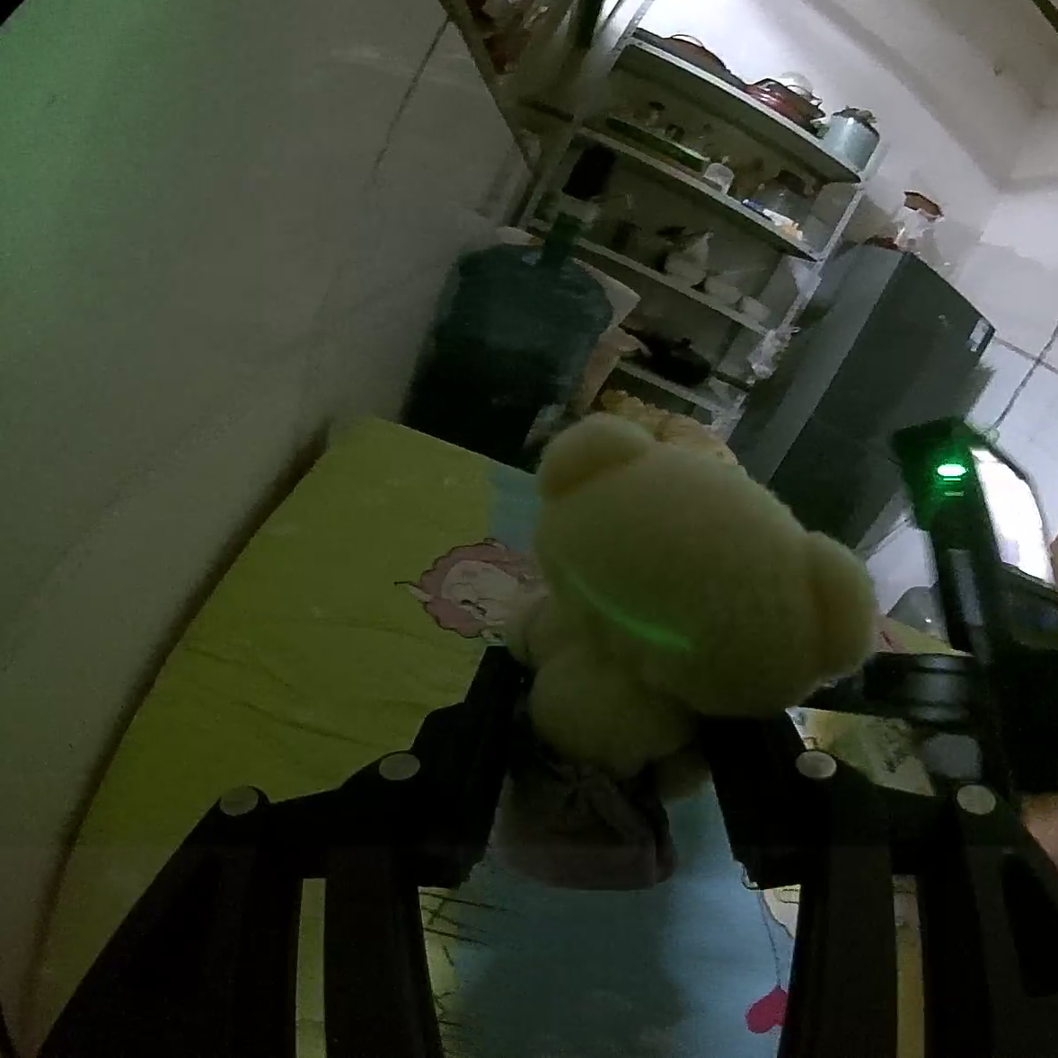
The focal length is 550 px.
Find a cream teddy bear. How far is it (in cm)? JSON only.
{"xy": [688, 599], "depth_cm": 7.9}
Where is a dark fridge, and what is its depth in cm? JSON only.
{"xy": [885, 376], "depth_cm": 180.5}
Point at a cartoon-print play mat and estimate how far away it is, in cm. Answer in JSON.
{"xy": [300, 655], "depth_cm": 18.1}
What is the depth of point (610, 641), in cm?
8.6
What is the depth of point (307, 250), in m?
0.188
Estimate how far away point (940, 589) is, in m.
0.148
